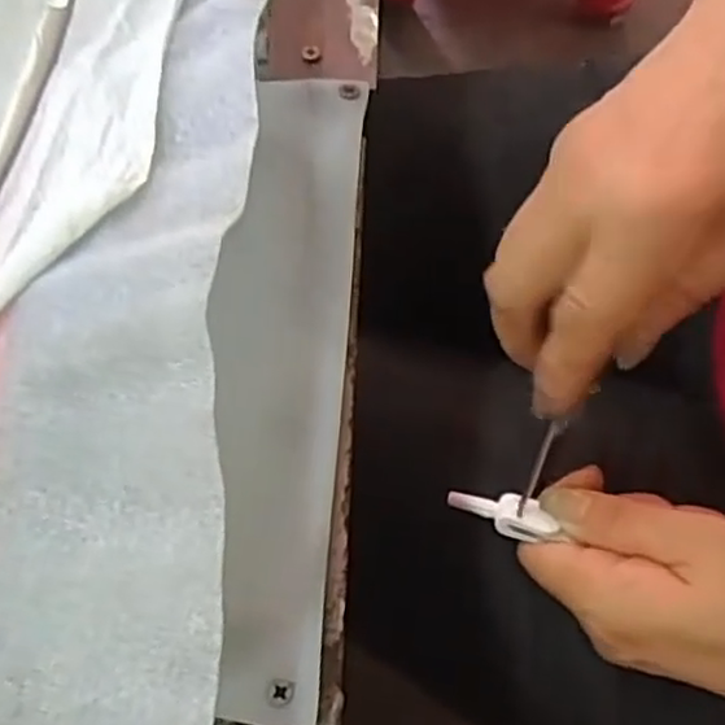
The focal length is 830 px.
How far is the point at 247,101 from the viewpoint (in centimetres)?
23.6

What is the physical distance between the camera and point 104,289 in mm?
218

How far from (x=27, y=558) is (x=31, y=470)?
0.023 m

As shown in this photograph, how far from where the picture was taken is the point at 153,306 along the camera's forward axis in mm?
204

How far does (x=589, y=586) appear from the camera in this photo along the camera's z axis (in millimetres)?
287

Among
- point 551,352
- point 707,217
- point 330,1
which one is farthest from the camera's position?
point 330,1

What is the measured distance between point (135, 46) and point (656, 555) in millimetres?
248

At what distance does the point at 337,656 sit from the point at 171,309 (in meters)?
0.099

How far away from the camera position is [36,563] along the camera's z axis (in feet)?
0.675

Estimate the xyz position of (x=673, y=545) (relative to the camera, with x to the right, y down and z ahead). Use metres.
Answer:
(0.105, 0.061, 0.282)

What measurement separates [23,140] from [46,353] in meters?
0.094

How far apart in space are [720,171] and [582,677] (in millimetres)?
203

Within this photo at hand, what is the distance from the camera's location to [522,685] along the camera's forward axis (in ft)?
1.099

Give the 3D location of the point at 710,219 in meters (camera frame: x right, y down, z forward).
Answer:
(0.092, -0.038, 0.222)

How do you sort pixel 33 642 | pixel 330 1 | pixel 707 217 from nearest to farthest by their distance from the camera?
pixel 33 642
pixel 707 217
pixel 330 1

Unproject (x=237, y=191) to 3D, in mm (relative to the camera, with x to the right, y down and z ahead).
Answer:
(-34, -46, 224)

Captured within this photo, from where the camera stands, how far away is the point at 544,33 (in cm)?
119.6

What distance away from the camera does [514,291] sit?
25.6 centimetres

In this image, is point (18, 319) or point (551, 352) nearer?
point (18, 319)

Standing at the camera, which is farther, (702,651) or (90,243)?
(702,651)

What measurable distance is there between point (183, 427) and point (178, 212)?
0.065m

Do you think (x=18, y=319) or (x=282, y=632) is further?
(x=18, y=319)

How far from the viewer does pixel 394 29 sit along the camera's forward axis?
113.1 centimetres
